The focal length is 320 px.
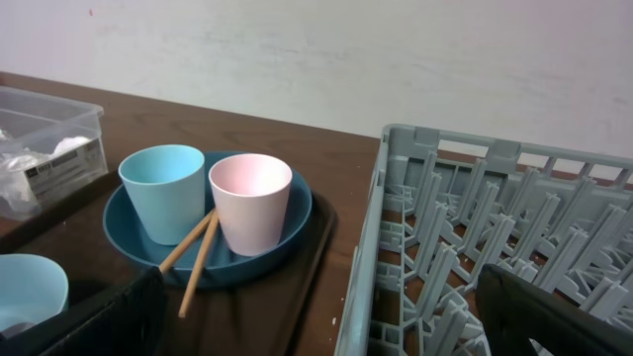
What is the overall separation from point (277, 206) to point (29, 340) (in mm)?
225

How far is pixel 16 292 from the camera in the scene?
0.808 feet

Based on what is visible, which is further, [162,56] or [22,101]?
[162,56]

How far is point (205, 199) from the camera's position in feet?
1.142

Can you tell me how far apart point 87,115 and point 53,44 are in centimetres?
53.2

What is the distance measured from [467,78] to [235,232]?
17.29 inches

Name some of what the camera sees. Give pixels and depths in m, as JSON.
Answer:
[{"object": "rack", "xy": [445, 247], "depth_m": 0.222}]

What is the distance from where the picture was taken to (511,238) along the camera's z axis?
0.374m

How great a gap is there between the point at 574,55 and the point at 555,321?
54.8 centimetres

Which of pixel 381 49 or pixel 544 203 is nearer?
pixel 544 203

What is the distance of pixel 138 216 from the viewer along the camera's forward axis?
0.302 m

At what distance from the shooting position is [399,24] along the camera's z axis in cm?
50.3

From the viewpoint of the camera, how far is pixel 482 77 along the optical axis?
505mm

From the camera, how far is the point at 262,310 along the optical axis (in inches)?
10.76

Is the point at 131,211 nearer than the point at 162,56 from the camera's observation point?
Yes

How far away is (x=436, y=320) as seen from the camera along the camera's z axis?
0.850 feet

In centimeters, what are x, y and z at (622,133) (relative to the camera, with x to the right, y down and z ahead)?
(47.2, -6.7, 48.5)

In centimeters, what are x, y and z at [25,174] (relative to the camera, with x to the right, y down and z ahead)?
(-28.8, -0.2, 31.7)
